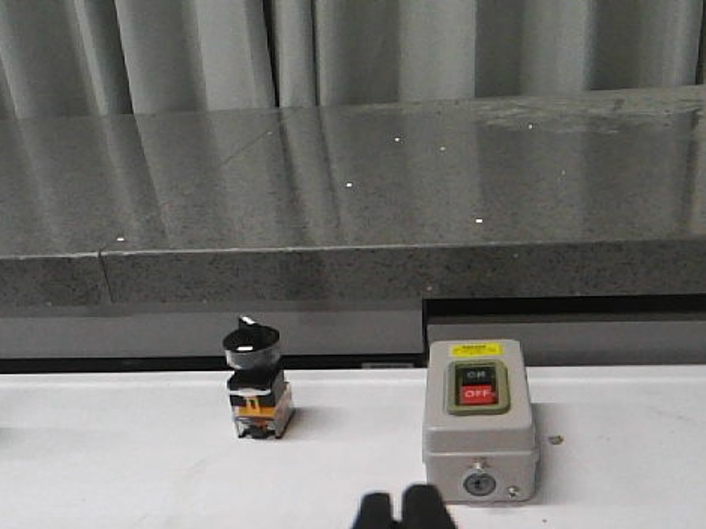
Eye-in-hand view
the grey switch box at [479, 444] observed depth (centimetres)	37.7
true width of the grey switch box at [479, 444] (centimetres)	5.5
